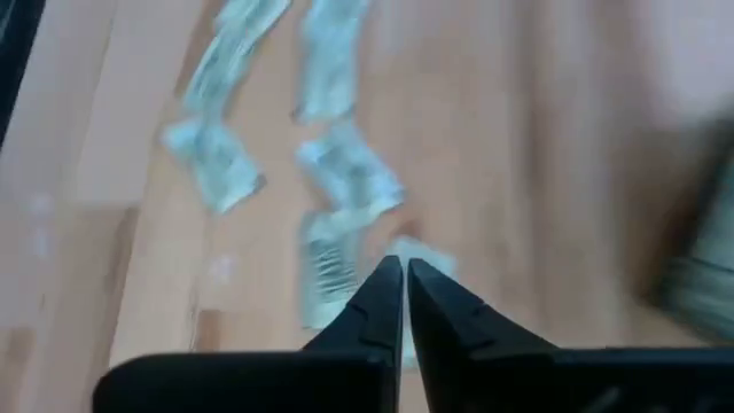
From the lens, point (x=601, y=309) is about 18.8 centimeters away.
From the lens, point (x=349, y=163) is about 21.4 centimeters away.
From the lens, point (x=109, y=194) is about 21.6 centimeters away.
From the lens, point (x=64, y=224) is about 21.2 centimeters away.
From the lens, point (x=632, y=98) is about 21.7 centimeters away.
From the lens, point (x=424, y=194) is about 20.8 centimeters away.
